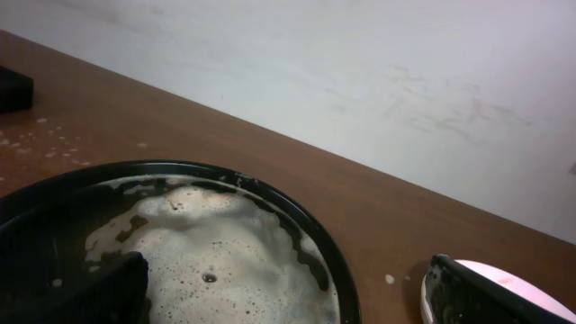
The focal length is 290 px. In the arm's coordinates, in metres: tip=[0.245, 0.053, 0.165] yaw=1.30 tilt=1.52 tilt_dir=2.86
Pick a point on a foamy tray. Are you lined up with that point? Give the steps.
Foamy tray: pixel (326, 250)
Going straight down, the gripper lands: below the image
Error right in the image ≈ 0.090 m
Error up in the image ≈ 0.195 m
Image right, in the arm's axes = (cos(yaw), sin(yaw)) = (cos(1.30), sin(1.30)) = (0.267, 0.964)
Image up, in the arm's axes = (-sin(yaw), cos(yaw)) = (-0.964, 0.267)
Move = error right · image right + error up · image up = 0.090 · (0.267, 0.964) + 0.195 · (-0.964, 0.267) = (-0.164, 0.139) m
Goal = tip + move = (0.245, 0.053) + (-0.164, 0.139) = (0.081, 0.192) m
Distance to move = √((-0.164)² + 0.139²) = 0.215 m
Lined up (within 0.02 m)? 0.215 ≥ 0.02, so no
